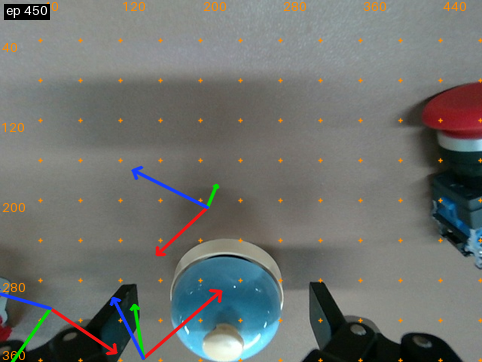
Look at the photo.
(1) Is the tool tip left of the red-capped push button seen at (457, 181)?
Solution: Yes
